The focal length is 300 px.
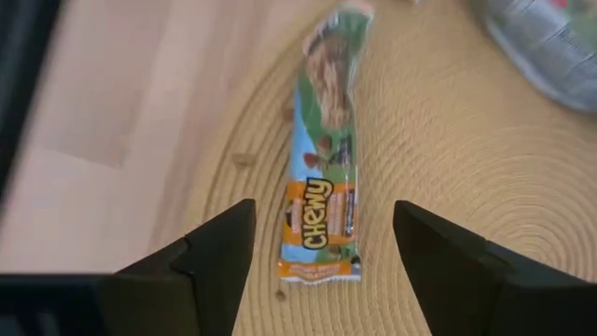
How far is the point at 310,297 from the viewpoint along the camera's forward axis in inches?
5.94

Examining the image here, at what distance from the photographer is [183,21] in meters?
0.148

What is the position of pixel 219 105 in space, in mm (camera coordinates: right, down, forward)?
(-38, -30, 149)

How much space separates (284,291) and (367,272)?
44 millimetres

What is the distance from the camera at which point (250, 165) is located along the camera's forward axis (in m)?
0.150

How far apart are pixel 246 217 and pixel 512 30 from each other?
0.526ft

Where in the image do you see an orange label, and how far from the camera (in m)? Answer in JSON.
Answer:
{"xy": [319, 217], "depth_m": 0.137}

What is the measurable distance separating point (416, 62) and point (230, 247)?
13.5cm

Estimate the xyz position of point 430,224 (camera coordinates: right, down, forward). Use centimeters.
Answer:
(3.8, 1.6, 8.4)

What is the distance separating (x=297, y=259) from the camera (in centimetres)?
14.1

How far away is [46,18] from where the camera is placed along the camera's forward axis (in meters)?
0.141

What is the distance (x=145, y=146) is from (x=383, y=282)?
0.137m

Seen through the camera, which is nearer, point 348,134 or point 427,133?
point 348,134

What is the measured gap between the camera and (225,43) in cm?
14.9

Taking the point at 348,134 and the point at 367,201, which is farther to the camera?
the point at 367,201

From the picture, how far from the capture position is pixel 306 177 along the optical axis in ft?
0.438

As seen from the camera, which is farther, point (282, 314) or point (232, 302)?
point (282, 314)

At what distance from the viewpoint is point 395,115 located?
6.10 inches
